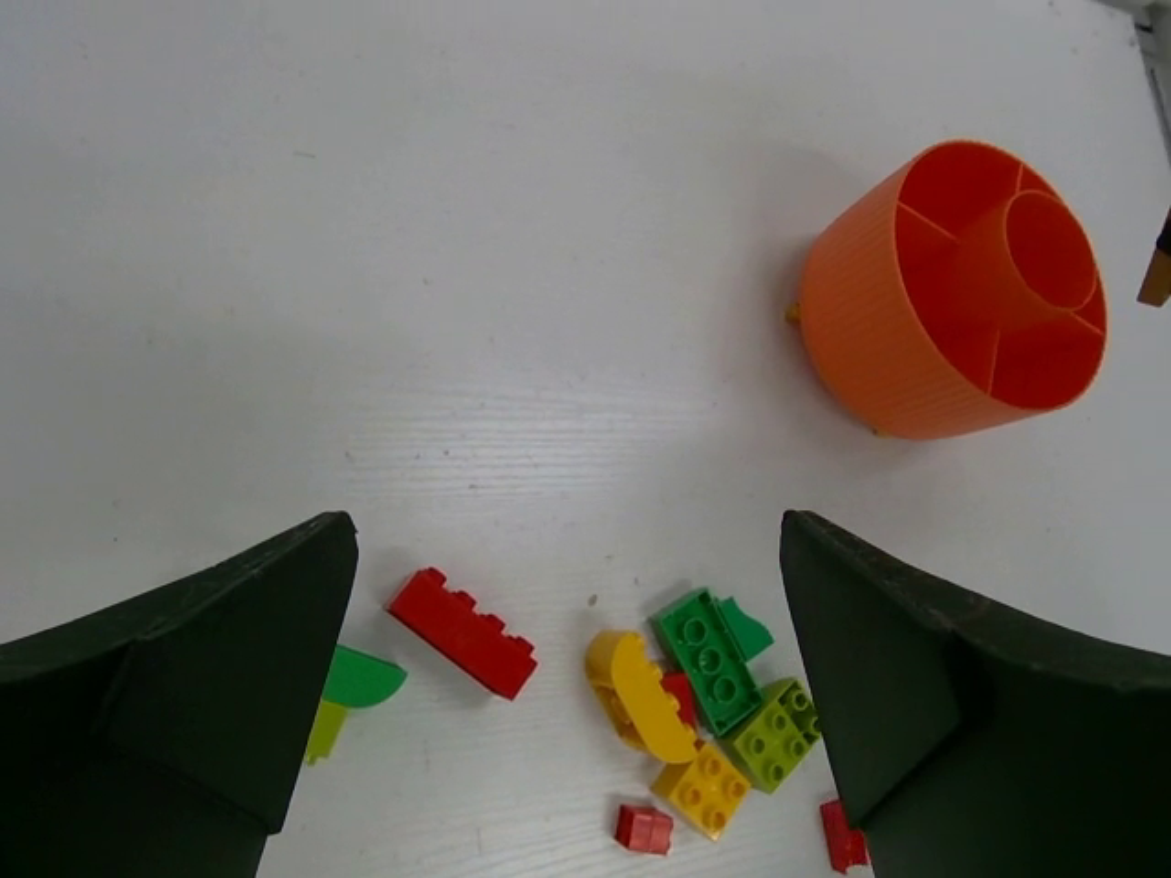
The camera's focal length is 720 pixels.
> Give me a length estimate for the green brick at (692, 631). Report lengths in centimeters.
6.5cm
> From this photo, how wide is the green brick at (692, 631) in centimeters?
2.8cm
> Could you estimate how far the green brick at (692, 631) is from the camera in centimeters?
35.1cm
